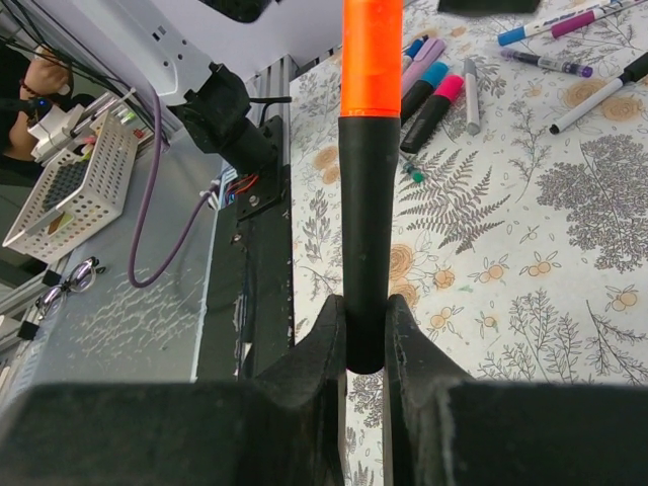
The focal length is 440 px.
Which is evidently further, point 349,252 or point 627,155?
point 627,155

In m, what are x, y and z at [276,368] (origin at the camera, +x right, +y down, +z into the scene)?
(-0.009, 0.024, 0.086)

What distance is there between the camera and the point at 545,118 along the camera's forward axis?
39.6 centimetres

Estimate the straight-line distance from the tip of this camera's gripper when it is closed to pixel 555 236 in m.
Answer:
0.244

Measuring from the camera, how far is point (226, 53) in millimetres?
837

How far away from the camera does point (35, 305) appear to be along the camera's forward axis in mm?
810

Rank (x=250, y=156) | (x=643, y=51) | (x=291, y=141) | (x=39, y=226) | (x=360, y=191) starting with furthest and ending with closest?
(x=39, y=226)
(x=291, y=141)
(x=250, y=156)
(x=643, y=51)
(x=360, y=191)

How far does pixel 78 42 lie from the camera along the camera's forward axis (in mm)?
800

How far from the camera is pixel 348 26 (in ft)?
0.351

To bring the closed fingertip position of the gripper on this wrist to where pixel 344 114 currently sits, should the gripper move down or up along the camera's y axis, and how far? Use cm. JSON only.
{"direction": "up", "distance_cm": 5.3}

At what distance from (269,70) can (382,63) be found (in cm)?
80.0

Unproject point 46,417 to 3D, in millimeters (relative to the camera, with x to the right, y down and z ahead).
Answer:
(-21, 13, 35)

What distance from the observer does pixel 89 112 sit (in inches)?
55.93

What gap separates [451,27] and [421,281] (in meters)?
0.392

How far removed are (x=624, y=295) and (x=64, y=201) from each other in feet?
2.729

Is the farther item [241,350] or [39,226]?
[39,226]

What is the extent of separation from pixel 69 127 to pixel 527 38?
4.362 ft

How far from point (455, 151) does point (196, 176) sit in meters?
0.465

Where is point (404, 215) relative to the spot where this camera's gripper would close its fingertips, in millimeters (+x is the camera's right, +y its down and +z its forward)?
(66, -48, 283)

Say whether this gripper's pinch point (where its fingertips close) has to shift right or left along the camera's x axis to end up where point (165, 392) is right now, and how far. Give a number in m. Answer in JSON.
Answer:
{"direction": "left", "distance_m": 0.027}

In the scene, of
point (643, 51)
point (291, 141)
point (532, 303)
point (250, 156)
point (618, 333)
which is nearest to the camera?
point (618, 333)

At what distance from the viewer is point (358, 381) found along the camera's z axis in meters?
0.356

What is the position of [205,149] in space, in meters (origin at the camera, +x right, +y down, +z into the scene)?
(-0.152, -0.121, 0.584)

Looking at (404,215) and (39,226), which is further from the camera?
(39,226)

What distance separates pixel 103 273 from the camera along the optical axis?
2.428 ft

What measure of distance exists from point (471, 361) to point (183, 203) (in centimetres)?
54.8

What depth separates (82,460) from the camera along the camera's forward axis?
0.033 metres
